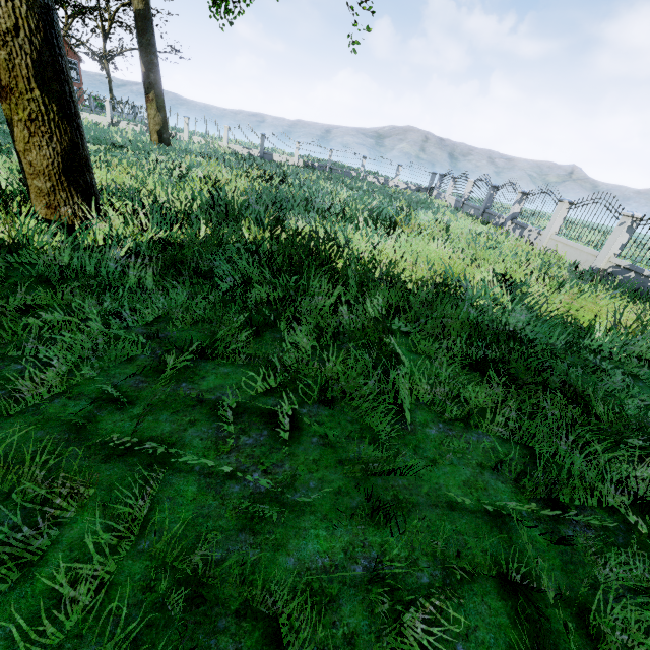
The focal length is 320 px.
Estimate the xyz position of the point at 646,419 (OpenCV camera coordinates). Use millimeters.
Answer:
(4064, 1201, 4109)

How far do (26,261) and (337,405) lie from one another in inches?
189

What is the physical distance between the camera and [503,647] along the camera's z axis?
1789mm

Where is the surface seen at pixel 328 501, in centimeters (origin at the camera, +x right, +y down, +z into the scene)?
(3, 127, 233)

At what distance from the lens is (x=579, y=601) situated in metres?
2.07

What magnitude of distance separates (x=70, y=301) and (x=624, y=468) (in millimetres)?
6017

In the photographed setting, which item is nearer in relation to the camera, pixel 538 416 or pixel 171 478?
pixel 171 478

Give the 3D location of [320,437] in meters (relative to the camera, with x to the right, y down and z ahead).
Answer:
(-0.04, 0.98, 2.84)

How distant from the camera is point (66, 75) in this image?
4730 millimetres

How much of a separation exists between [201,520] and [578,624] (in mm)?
2379

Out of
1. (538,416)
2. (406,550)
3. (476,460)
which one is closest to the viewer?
(406,550)

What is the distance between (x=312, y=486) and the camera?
2.41m

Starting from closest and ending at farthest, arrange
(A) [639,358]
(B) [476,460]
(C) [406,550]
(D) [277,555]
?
(D) [277,555] → (C) [406,550] → (B) [476,460] → (A) [639,358]

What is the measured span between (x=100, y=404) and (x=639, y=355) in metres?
8.19

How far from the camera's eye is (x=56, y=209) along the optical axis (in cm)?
538

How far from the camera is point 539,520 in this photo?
2.53m

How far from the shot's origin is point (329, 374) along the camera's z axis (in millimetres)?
3555

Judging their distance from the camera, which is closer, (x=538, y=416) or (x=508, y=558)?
(x=508, y=558)

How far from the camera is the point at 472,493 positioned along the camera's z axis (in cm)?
263

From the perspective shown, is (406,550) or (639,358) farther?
(639,358)

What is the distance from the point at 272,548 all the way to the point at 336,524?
17.7 inches

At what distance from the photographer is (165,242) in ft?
20.0

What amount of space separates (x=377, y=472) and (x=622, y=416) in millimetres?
3611
